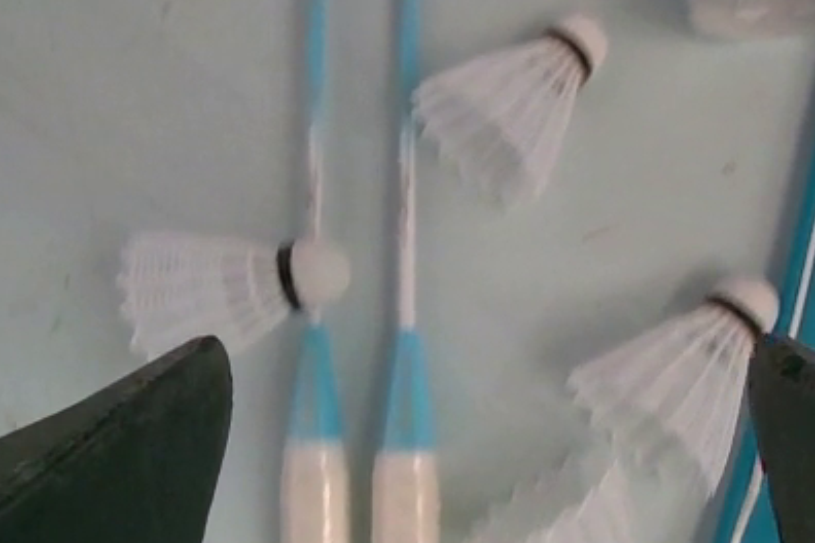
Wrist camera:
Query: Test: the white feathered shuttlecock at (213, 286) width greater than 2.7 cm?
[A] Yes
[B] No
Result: A
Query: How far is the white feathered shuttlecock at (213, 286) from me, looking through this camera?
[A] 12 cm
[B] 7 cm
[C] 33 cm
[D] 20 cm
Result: C
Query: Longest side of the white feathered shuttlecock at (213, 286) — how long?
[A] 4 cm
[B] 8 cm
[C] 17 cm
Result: B
